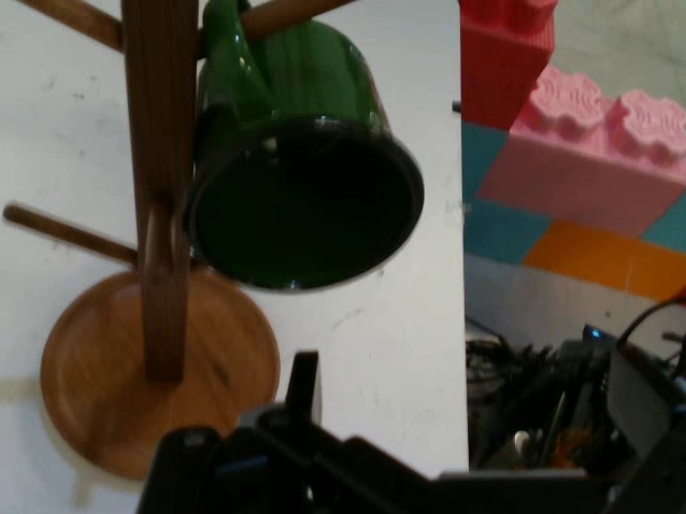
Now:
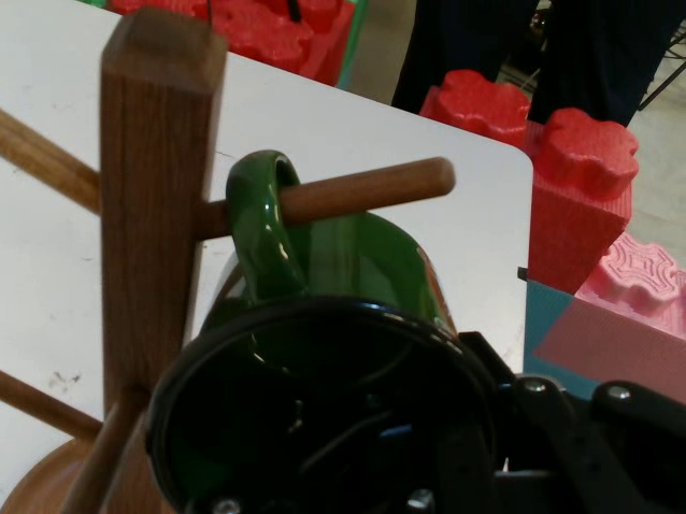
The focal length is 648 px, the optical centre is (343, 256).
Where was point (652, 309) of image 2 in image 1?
[579, 135]
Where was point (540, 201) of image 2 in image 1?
[469, 42]
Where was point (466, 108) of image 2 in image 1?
out of view
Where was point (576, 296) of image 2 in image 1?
[511, 132]
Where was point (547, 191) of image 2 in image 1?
[476, 31]
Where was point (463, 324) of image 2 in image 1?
hidden
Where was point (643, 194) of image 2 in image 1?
[573, 31]
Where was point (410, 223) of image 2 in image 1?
hidden
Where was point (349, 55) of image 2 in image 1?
out of view
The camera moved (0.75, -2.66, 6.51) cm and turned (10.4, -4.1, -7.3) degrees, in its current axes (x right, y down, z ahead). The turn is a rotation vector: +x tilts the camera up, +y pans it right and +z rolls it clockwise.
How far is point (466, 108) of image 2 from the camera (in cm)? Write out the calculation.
Same point in image 1: out of view, so can't triangulate
Depth ≈ 81.4 cm
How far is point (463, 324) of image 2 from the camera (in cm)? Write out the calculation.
Same point in image 1: hidden, so can't triangulate
Depth ≈ 52.7 cm
